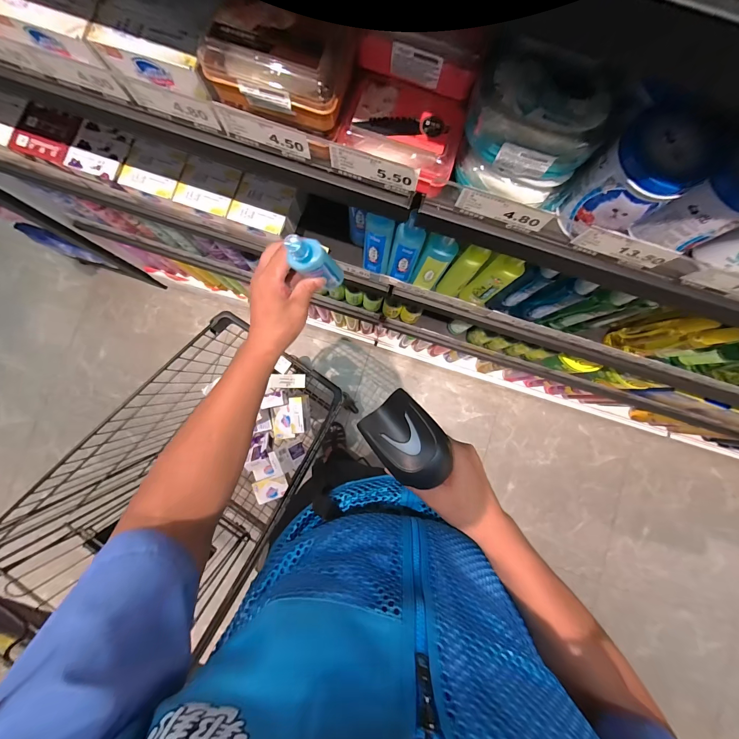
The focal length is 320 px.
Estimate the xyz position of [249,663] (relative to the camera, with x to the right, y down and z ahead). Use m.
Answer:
(-0.077, 0.189, 0.205)

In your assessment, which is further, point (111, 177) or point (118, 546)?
point (111, 177)

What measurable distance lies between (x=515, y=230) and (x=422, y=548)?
346 mm

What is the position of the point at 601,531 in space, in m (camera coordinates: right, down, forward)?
(0.933, 0.650, 1.281)

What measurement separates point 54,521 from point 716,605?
2231mm

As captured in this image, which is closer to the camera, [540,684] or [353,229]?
[540,684]

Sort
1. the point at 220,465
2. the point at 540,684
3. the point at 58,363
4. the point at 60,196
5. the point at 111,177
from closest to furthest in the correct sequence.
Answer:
the point at 540,684 < the point at 220,465 < the point at 111,177 < the point at 60,196 < the point at 58,363

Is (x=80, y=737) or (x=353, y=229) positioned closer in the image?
(x=80, y=737)

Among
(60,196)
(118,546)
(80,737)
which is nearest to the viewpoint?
(80,737)

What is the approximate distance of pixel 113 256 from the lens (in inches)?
41.49

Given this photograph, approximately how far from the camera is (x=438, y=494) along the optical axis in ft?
1.131

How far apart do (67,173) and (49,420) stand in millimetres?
1152

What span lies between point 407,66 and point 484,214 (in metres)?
0.146

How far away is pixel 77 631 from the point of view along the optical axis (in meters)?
0.207

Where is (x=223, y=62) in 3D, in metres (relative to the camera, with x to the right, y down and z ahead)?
(-0.125, -0.263, 0.273)

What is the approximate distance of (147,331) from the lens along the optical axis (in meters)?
1.285

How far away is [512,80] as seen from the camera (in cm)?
25.7

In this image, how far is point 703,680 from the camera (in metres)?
1.211

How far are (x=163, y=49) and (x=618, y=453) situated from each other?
1.714m

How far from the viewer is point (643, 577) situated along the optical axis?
128.2 centimetres

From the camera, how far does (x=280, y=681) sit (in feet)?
0.642

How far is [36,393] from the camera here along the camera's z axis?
4.025 feet

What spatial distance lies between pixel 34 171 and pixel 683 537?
2.261m
